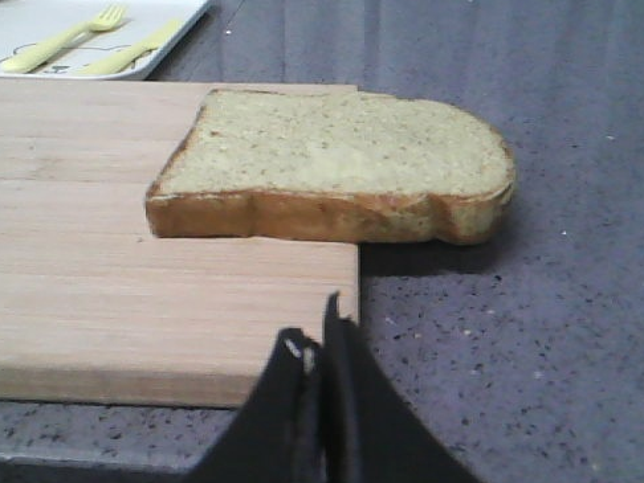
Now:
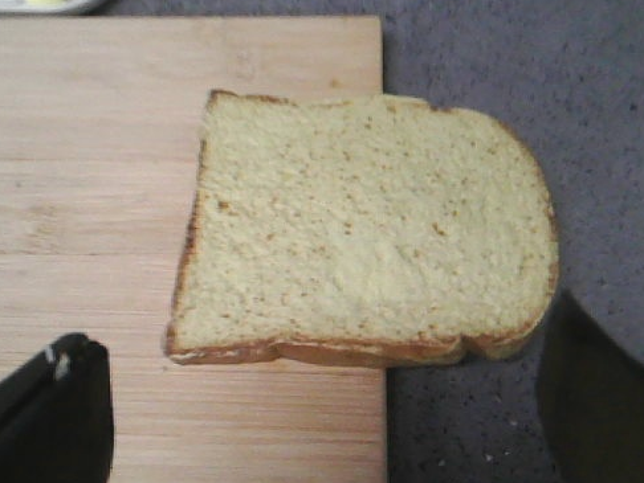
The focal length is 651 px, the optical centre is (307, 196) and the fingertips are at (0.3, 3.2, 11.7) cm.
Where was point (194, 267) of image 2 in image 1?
[183, 158]
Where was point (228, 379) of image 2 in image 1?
[204, 247]
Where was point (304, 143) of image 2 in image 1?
[289, 110]
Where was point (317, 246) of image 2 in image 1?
[296, 152]
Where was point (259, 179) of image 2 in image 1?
[248, 123]
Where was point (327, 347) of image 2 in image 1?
[302, 196]
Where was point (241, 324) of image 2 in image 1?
[222, 183]
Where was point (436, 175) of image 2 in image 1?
[402, 126]
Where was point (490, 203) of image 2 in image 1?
[451, 139]
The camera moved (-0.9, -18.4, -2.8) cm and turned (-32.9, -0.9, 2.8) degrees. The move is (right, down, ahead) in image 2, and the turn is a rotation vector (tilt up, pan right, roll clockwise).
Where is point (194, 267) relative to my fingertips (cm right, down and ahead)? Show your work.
Same point in image 1: (183, 158)
Lens distortion: small
With the camera's turn undone = (183, 158) rotated by (32.9, 0.9, -2.8) degrees = (153, -272)
Shift in y = -272 − 267 = -539 px
Pixels from centre = -272 − 196 = -468 px
Depth = (focal length × move down − pixels from centre × move ahead) ÷ shift = (651 × (-18.4) − (-468) × (-2.8)) ÷ (-539) = (-11978.4 − 1310.4) ÷ (-539) = -13288.8 ÷ (-539) = 24.7 cm
Right of the camera = (x − centre x) × depth ÷ focal length = (194 − 307) × 24.7 ÷ 651 = -4.3 cm
Down from the camera = (y − centre y) × depth ÷ focal length = (267 − 196) × 24.7 ÷ 651 = 2.7 cm
Offset = (right, down, depth) − fingertips = (-4.3, 2.7, 24.7) − (0.3, 3.2, 11.7) = (-4.6, -0.5, 13.0) cm
Between the fingers? no
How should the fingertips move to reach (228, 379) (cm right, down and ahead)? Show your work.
Same point in image 1: (204, 247)
Lens distortion: small
With the camera's turn undone = (204, 247) rotated by (32.9, 0.9, -2.8) degrees = (195, -150)
Shift in y = -150 − 379 = -529 px
Pixels from centre = -150 − 196 = -346 px
Depth = (focal length × move down − pixels from centre × move ahead) ÷ shift = (651 × (-18.4) − (-346) × (-2.8)) ÷ (-529) = (-11978.4 − 968.8) ÷ (-529) = -12947.2 ÷ (-529) = 24.5 cm
Right of the camera = (x − centre x) × depth ÷ focal length = (228 − 307) × 24.5 ÷ 651 = -3.0 cm
Down from the camera = (y − centre y) × depth ÷ focal length = (379 − 196) × 24.5 ÷ 651 = 6.9 cm
Offset = (right, down, depth) − fingertips = (-3.0, 6.9, 24.5) − (0.3, 3.2, 11.7) = (-3.3, 3.7, 12.8) cm
Between the fingers? no
